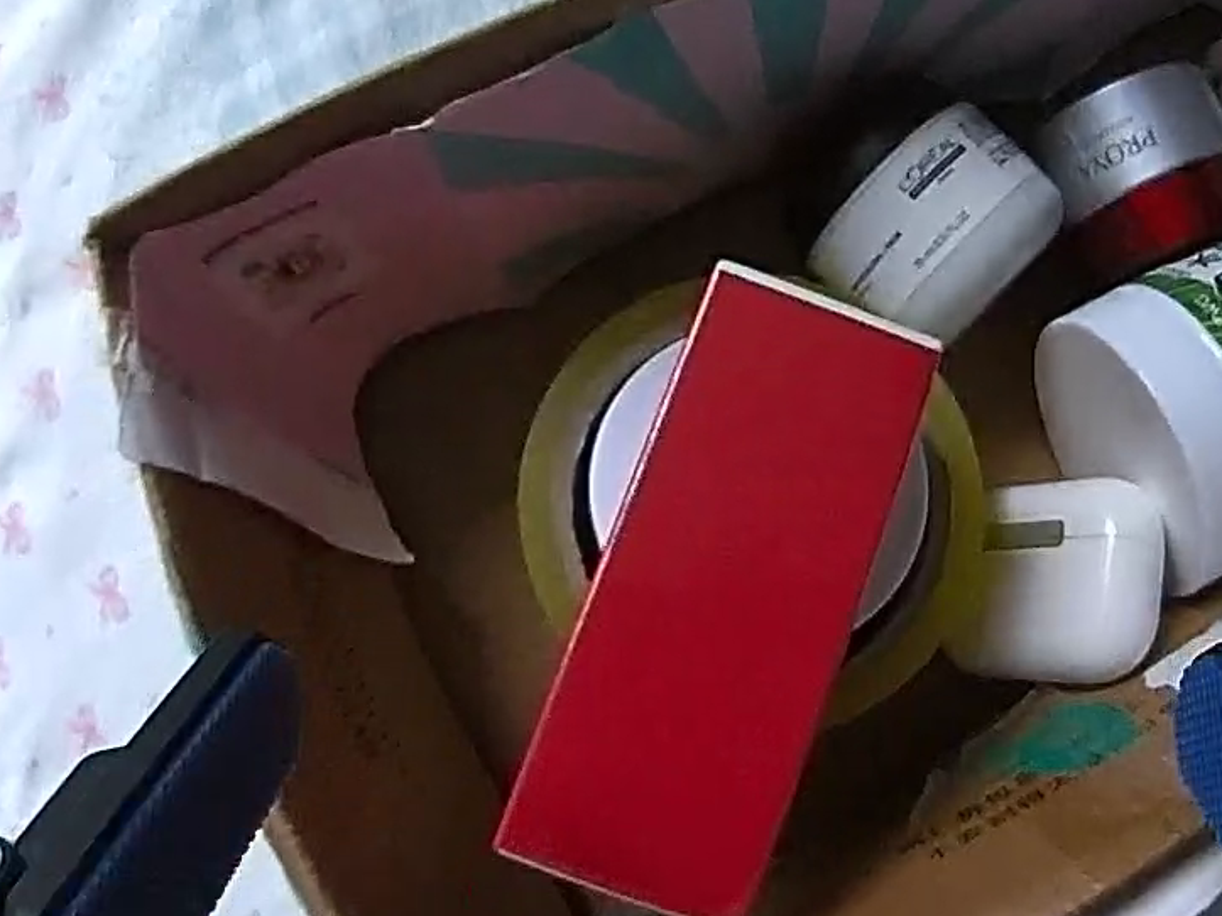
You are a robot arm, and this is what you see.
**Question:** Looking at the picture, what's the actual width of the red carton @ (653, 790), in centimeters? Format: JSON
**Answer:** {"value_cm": 4.0}

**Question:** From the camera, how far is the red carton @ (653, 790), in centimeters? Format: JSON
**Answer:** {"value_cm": 14.7}

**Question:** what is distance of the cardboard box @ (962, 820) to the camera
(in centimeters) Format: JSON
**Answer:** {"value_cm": 17.6}

